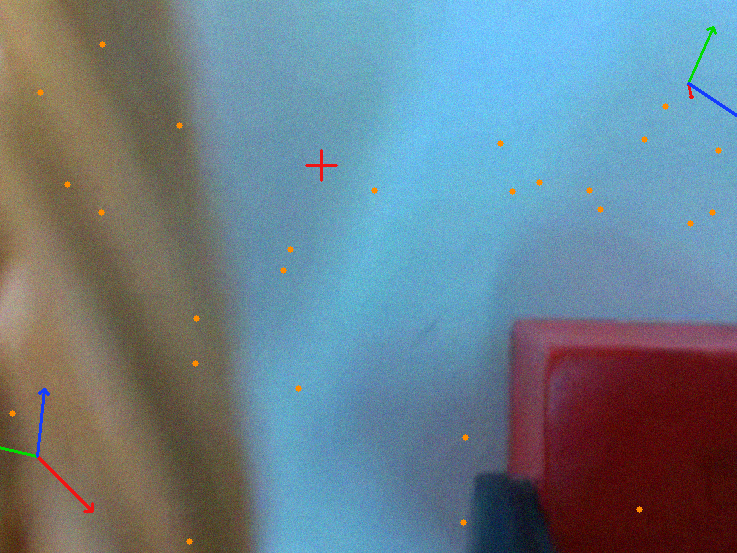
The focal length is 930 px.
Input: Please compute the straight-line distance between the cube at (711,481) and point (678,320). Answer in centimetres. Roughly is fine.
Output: 5 centimetres
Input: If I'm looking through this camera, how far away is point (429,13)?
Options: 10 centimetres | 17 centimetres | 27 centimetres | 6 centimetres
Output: 17 centimetres
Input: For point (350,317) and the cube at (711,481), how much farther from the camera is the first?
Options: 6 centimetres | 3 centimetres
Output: 6 centimetres
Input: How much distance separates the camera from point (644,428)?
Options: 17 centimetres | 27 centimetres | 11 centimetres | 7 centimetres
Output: 11 centimetres
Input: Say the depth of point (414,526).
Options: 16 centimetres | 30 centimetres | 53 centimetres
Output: 16 centimetres
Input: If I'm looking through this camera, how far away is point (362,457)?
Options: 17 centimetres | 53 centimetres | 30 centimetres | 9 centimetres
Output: 17 centimetres
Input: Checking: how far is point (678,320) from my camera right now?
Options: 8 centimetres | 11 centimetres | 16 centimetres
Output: 16 centimetres
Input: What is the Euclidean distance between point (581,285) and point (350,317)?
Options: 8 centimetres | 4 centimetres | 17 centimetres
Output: 4 centimetres
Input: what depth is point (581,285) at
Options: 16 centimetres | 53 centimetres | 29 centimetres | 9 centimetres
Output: 16 centimetres
